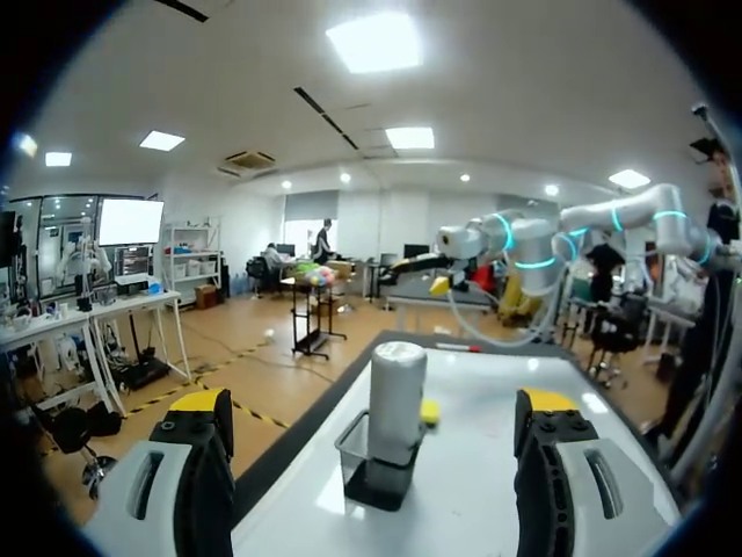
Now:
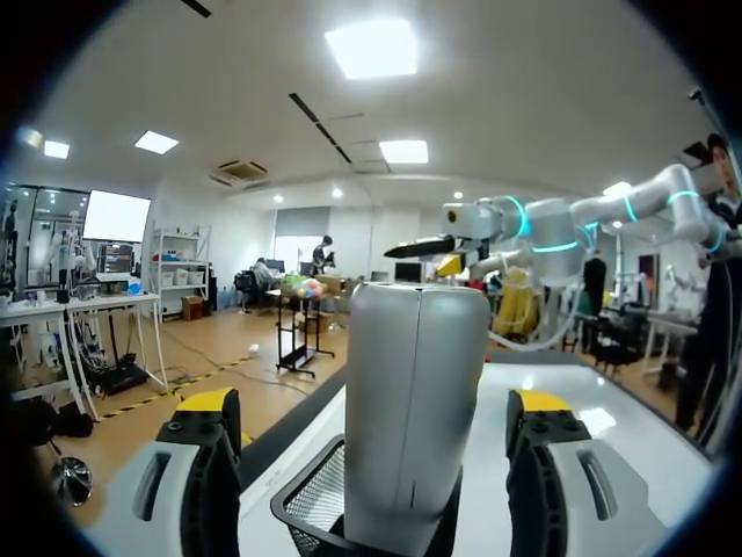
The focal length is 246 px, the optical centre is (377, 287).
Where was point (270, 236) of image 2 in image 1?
[280, 220]
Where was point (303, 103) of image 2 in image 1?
[308, 96]
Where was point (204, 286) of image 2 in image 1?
[217, 274]
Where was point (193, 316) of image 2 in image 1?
[207, 304]
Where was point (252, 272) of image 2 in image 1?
[263, 257]
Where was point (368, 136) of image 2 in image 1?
[374, 124]
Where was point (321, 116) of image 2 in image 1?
[327, 108]
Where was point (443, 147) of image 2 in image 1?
[449, 134]
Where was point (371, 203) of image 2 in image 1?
[379, 186]
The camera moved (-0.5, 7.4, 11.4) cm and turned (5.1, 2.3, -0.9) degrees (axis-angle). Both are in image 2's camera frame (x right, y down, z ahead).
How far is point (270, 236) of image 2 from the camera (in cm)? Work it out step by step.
In image 1: (280, 220)
Lens distortion: too large to triangulate
Depth ≈ 546.8 cm
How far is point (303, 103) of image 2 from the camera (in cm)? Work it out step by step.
In image 1: (308, 96)
Lens distortion: too large to triangulate
Depth ≈ 187.8 cm
